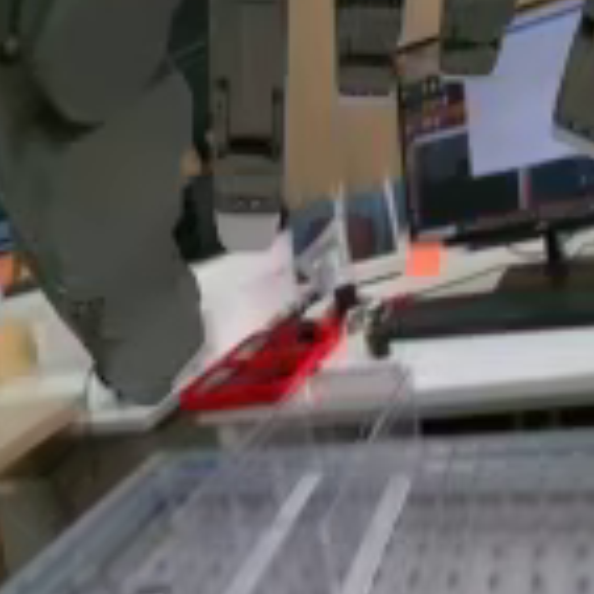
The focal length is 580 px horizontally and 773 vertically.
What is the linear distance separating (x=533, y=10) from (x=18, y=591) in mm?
1019

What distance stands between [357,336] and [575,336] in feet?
1.324

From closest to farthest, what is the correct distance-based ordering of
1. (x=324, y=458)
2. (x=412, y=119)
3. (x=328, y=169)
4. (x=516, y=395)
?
1. (x=324, y=458)
2. (x=516, y=395)
3. (x=412, y=119)
4. (x=328, y=169)

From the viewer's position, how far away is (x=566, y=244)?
122.0cm

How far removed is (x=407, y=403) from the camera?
45.3 cm

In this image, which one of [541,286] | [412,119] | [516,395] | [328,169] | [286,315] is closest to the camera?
[516,395]

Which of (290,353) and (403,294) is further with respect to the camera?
(403,294)

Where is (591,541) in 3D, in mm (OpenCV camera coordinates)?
(179, 112, 335)

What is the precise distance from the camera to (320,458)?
0.472 m

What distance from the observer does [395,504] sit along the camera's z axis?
0.419 m

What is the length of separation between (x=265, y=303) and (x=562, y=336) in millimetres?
753

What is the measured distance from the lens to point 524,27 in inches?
40.04

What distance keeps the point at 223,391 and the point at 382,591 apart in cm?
59.8

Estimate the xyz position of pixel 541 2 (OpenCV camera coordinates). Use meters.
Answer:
(0.447, -0.407, 0.998)

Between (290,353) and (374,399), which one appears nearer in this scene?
(374,399)

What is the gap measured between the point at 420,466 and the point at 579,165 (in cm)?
71.5

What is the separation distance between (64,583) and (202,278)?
0.803 metres

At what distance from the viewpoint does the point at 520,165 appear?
1.040 metres

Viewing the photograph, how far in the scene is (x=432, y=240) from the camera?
1.148 m

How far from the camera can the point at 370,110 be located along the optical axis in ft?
9.174

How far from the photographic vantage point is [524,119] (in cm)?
103.1

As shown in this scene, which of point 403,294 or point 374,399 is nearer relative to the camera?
point 374,399

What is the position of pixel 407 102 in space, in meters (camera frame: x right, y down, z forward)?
(0.230, -0.303, 1.161)
